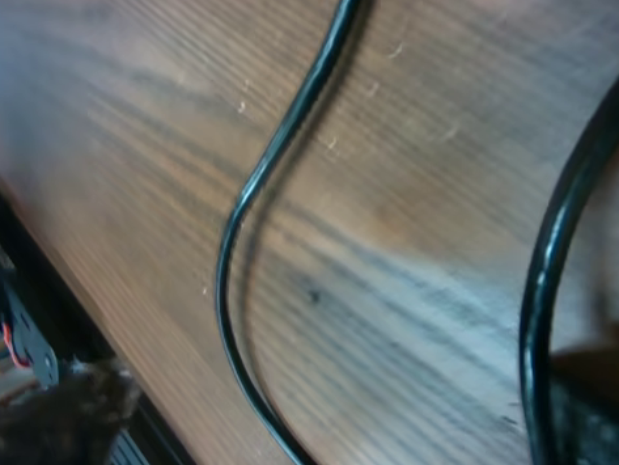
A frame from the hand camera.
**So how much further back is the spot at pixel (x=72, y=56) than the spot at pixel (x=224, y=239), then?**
approximately 0.044 m

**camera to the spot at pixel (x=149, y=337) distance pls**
approximately 0.238 m

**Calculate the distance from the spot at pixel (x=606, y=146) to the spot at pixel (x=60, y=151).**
approximately 0.259 m

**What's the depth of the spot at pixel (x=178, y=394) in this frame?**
approximately 0.235 m

